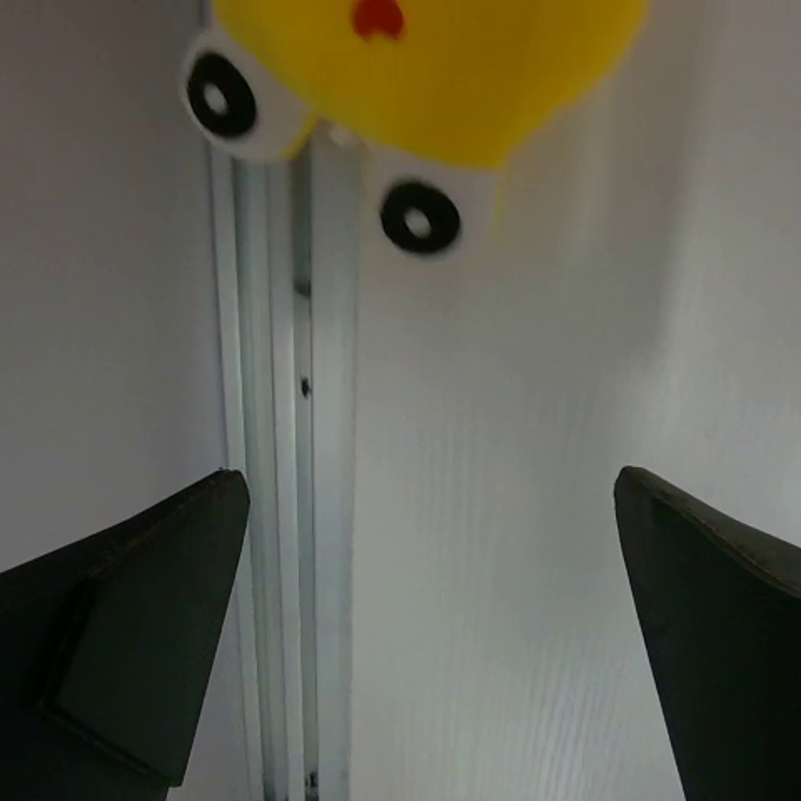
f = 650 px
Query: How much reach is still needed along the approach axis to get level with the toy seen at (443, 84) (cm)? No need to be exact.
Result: roughly 7 cm
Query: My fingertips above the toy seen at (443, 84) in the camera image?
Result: no
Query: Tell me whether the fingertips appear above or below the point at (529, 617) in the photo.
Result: above
